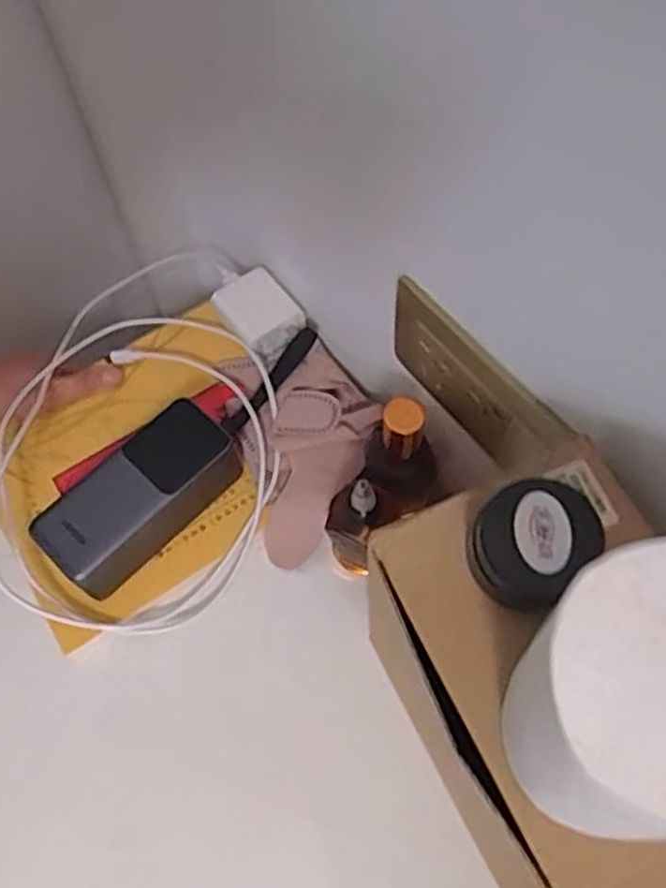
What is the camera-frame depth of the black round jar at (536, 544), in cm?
28.4
